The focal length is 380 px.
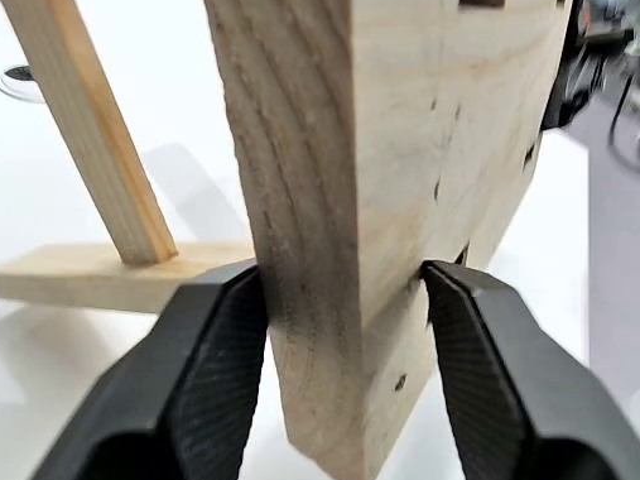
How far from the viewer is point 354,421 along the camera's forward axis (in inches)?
3.85

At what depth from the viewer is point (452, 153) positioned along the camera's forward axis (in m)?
0.096

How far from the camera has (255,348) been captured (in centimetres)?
8.5

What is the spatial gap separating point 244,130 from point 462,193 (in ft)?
0.235

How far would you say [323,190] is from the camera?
68mm

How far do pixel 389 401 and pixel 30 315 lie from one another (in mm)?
224

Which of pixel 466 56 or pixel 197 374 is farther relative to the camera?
pixel 466 56

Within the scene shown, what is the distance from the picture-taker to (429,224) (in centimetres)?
9.6

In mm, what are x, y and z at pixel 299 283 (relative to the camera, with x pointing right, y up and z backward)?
(-4, -9, -82)

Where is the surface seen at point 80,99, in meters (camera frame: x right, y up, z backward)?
(-0.083, 0.049, -0.140)

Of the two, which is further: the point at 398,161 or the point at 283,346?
the point at 283,346

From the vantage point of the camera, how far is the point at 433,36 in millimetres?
72

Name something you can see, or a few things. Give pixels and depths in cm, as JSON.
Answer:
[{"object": "crossbar", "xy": [97, 272], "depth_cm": 17.1}]

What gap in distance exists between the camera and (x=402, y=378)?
4.62 inches

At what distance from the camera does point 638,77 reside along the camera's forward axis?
1.045 feet

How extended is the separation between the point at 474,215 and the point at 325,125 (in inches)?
3.52

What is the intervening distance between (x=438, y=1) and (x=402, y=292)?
61 mm
